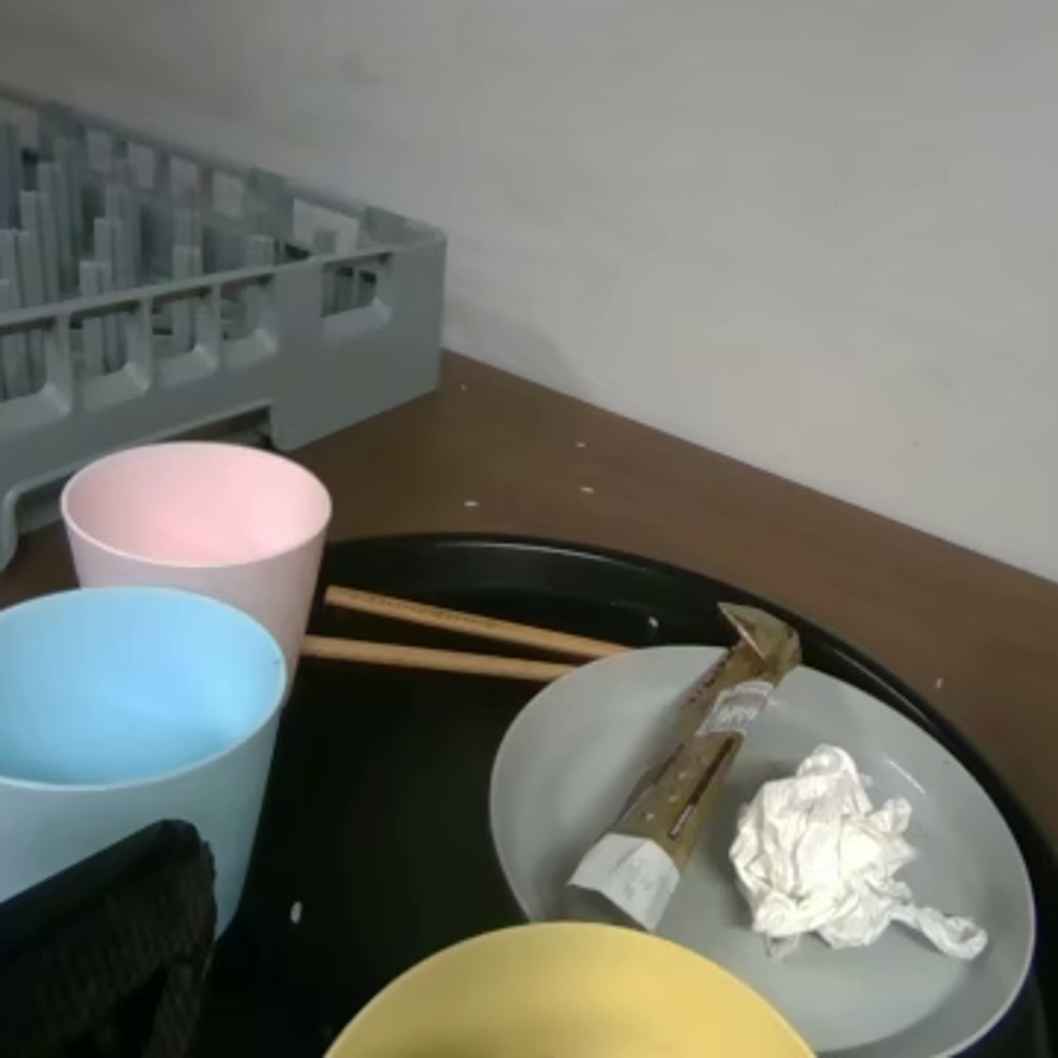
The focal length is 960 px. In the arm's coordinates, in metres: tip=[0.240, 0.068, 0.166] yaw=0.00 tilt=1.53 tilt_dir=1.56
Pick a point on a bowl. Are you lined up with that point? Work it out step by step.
Bowl: pixel (568, 1003)
Going straight down, the gripper lands: below the image
Gap right in the image ≈ 0.008 m
Gap up in the image ≈ 0.091 m
Image right, in the arm's axes = (cos(yaw), sin(yaw)) = (cos(0.00), sin(0.00)) = (1.000, 0.000)
Image up, in the arm's axes = (-sin(yaw), cos(yaw)) = (0.000, 1.000)
Move = gap right * image right + gap up * image up = 0.008 * (1.000, 0.000) + 0.091 * (0.000, 1.000) = (0.008, 0.091) m
Goal = tip + move = (0.240, 0.068) + (0.008, 0.091) = (0.248, 0.159) m
Length of the move = sqrt(0.008^2 + 0.091^2) = 0.091 m
Lined up (within 0.02 m)? 0.091 >= 0.02, so no
